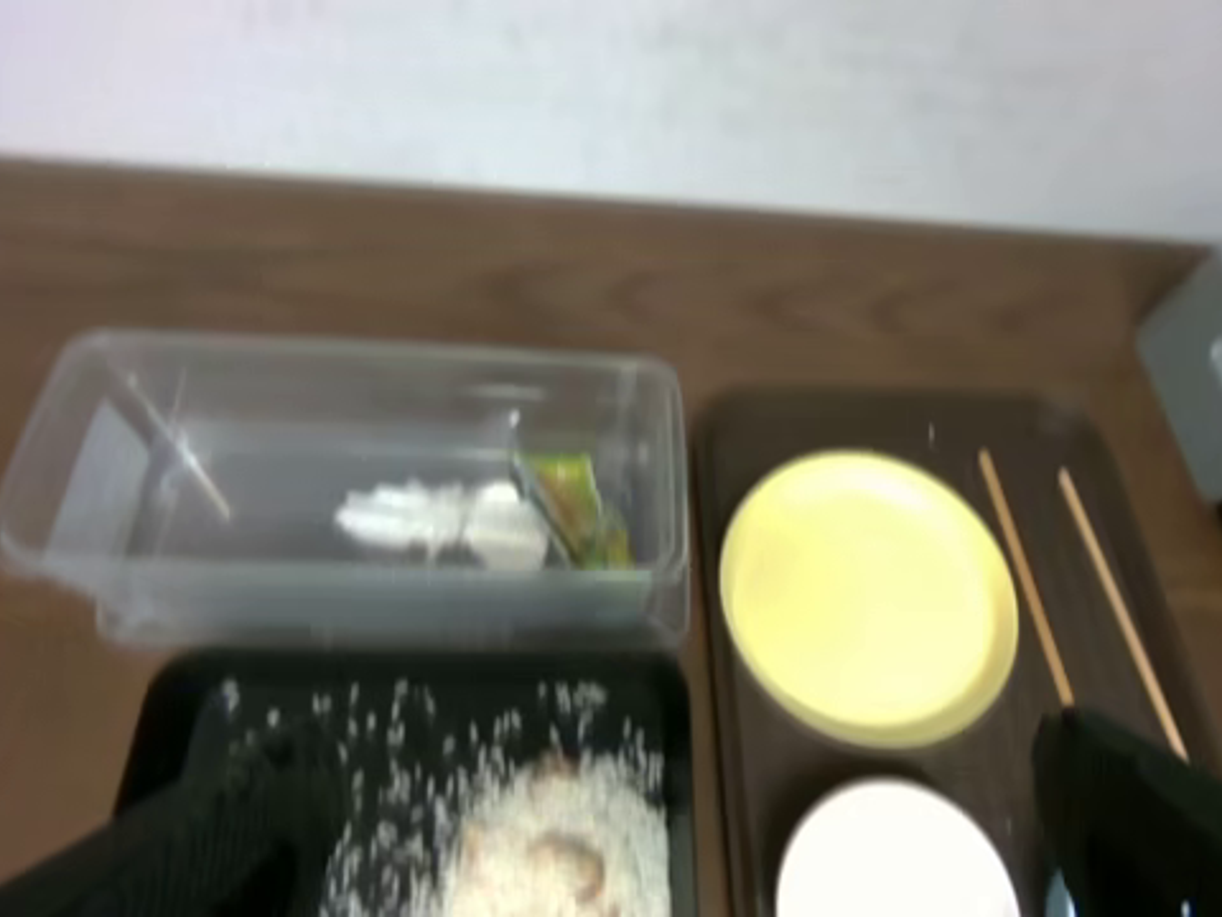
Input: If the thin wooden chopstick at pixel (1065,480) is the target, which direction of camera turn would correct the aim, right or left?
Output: right
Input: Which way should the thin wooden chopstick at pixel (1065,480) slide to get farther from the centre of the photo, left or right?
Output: right
